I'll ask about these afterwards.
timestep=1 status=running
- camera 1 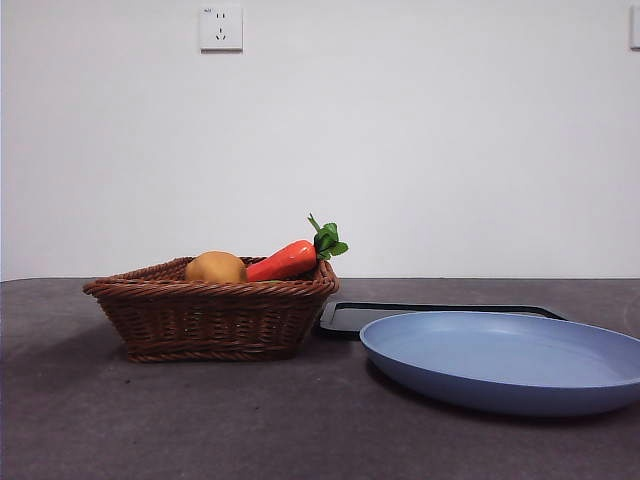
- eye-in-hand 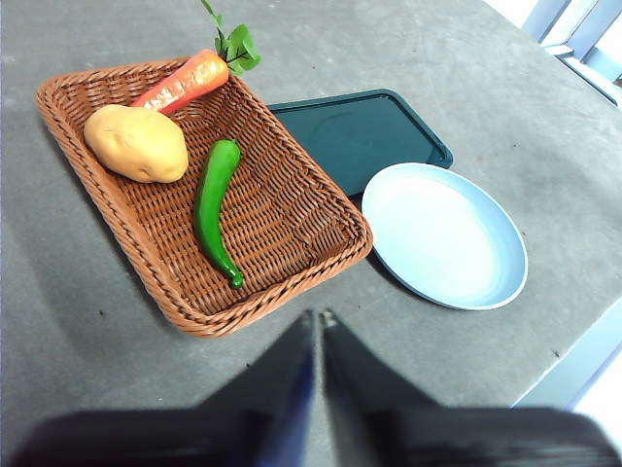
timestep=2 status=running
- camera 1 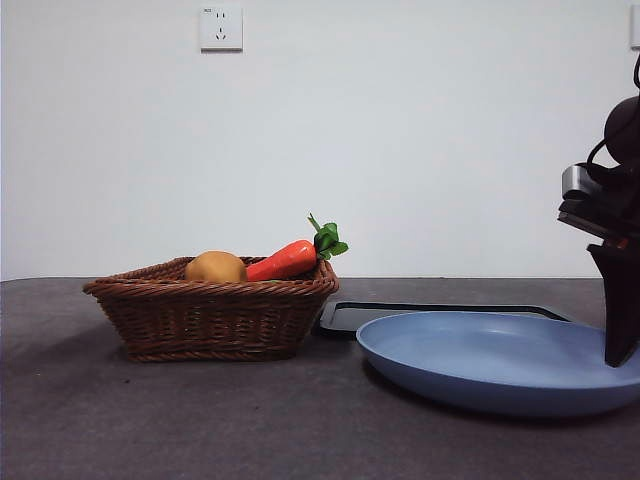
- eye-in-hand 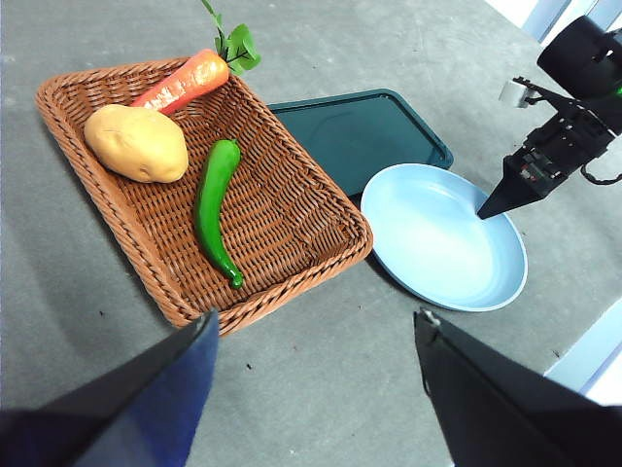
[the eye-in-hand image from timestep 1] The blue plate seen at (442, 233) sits 20in from the camera.
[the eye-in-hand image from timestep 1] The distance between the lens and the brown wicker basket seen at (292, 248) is 17in.
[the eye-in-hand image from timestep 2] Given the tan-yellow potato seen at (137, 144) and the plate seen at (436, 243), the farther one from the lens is the plate.
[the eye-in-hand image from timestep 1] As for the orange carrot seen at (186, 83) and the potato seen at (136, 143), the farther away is the orange carrot.
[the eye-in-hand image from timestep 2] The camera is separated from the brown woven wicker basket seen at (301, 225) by 17in.
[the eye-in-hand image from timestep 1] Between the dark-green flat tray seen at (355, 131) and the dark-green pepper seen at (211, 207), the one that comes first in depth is the dark-green pepper.
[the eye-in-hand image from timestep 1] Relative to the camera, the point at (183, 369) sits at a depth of 14in.
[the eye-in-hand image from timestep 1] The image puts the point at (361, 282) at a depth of 17in.
